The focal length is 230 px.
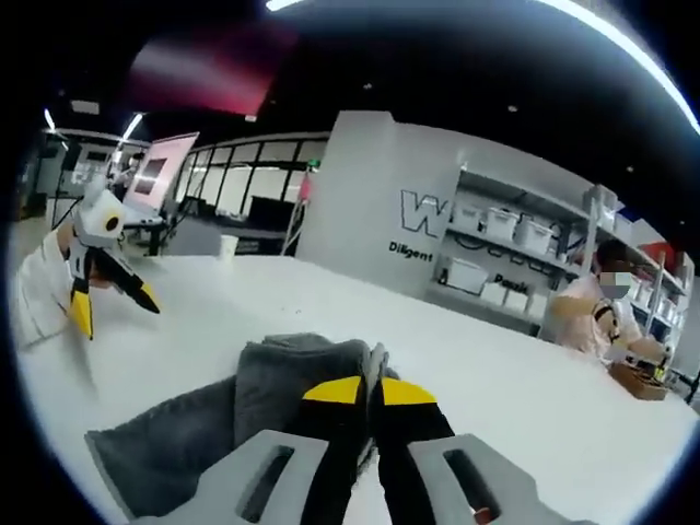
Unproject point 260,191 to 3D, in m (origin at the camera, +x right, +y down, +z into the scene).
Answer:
(-1.952, -1.526, 3.899)

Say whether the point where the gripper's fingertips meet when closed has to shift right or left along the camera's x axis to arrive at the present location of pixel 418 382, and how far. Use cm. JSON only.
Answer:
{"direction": "right", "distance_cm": 7.7}

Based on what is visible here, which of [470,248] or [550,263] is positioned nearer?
[550,263]

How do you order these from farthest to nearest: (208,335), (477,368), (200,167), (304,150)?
(200,167) → (304,150) → (477,368) → (208,335)

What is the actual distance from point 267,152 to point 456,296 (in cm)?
418.9

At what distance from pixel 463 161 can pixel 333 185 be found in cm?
167.7

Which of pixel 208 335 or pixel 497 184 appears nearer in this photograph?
pixel 208 335

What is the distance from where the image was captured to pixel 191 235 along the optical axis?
2045mm

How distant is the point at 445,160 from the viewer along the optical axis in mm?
2433

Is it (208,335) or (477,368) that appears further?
(477,368)

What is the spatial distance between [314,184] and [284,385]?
304.4cm

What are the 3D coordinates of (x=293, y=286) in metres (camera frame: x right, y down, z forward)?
(-0.213, 0.043, 0.682)

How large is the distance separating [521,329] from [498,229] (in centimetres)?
123.8

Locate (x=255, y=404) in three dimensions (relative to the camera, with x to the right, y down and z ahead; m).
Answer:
(-0.106, 0.130, 0.182)

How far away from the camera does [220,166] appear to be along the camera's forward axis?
428.5 cm

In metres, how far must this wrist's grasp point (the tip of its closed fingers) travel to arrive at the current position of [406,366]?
0.28

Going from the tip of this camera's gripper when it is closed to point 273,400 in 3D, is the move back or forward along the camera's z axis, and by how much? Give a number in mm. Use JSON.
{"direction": "forward", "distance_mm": 66}

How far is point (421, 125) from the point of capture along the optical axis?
2.46 m

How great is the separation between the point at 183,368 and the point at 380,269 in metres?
2.60

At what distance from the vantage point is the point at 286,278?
29.27 inches

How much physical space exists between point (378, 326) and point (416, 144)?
267.7cm

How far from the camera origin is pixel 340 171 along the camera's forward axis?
2.80m

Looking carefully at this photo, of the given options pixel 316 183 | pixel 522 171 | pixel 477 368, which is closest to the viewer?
pixel 477 368

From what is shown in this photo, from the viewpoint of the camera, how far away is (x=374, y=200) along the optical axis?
2729mm

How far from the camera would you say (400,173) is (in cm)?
261.0

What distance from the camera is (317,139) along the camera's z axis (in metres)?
3.45

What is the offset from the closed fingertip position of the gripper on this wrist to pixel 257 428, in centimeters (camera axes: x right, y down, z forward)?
(-10.6, 8.4, 2.8)
